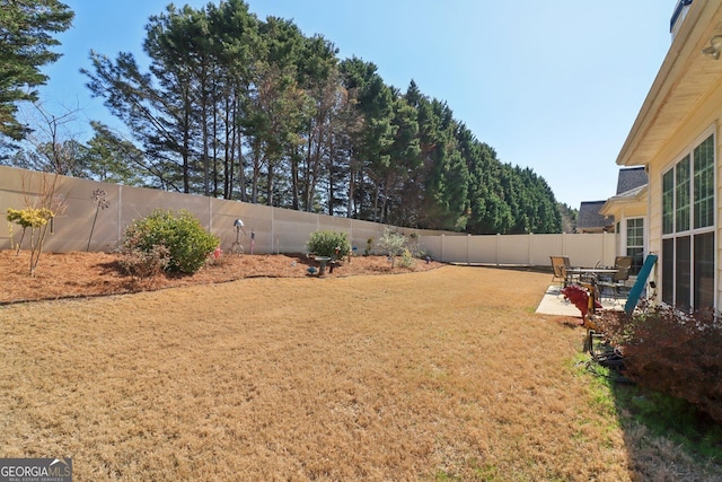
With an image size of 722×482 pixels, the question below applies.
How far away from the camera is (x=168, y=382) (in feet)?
10.4

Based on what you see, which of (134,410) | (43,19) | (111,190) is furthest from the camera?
(43,19)

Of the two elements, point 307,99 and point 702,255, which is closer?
point 702,255

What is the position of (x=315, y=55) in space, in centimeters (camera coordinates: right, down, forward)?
(-251, -1018, 1720)

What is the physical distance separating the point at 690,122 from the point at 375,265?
33.6 ft

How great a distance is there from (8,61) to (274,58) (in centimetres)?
932

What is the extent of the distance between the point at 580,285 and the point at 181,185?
65.5 feet

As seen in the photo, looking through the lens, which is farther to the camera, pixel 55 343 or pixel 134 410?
pixel 55 343

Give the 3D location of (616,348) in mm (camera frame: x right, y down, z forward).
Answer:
(2771, 1162, 3391)

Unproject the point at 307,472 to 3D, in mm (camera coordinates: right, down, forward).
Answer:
(-356, 1537, 2078)

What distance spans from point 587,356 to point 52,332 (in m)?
6.61

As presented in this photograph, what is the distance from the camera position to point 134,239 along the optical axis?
667cm

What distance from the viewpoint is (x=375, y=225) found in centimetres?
1847

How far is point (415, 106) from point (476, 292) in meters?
20.7

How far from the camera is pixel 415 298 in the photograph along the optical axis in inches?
294

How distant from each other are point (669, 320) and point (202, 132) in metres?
18.6

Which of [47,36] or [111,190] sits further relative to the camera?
[47,36]

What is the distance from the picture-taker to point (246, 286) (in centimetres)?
730

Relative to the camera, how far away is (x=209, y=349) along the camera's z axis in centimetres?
398

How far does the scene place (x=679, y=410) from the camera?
2.44 m

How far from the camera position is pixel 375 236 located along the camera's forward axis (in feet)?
60.2

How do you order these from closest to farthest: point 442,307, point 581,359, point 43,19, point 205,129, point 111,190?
point 581,359
point 442,307
point 111,190
point 43,19
point 205,129

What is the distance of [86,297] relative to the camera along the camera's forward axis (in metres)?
5.05
